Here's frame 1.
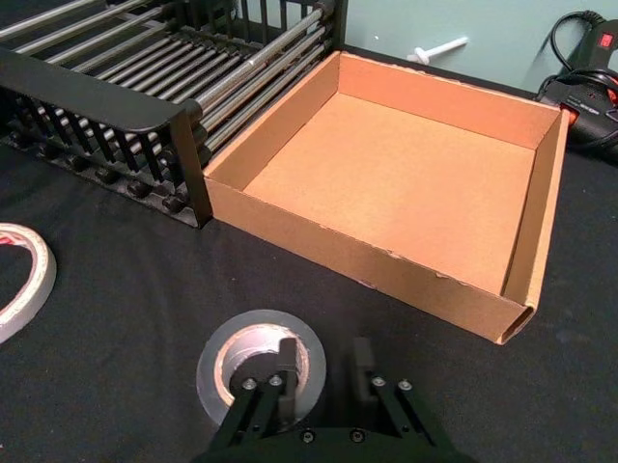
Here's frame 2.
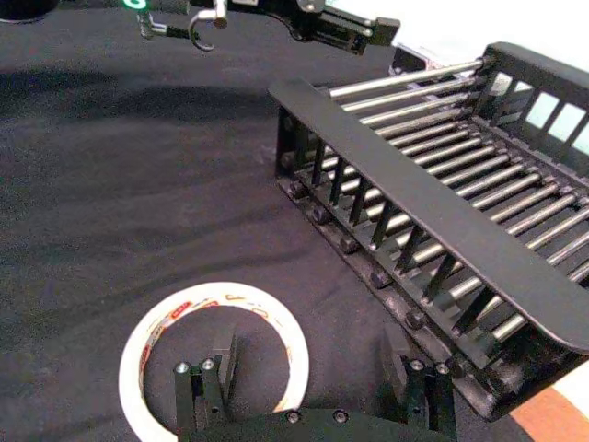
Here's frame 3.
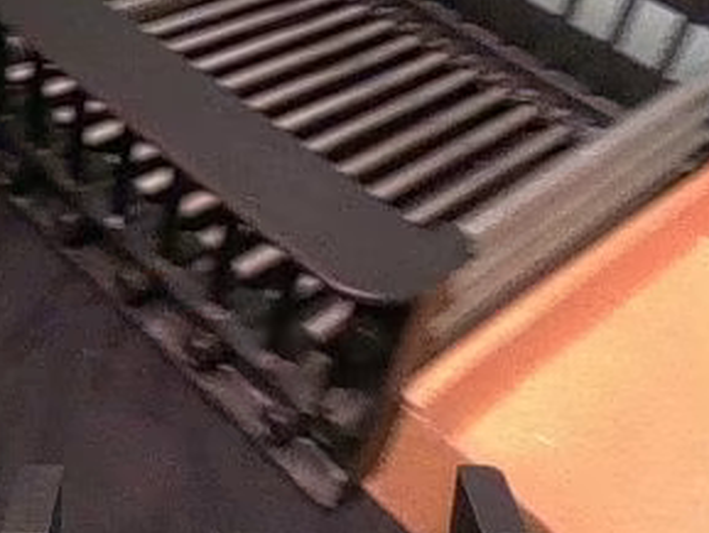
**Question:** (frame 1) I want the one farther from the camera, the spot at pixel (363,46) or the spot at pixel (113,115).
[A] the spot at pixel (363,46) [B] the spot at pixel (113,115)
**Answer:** A

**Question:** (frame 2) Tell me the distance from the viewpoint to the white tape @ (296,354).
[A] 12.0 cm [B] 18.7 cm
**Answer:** B

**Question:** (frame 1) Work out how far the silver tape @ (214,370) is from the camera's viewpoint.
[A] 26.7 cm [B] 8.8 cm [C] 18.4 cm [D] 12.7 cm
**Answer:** C

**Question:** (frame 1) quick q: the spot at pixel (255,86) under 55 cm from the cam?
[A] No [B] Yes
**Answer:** B

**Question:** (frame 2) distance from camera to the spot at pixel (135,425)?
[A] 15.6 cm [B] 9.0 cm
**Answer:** A

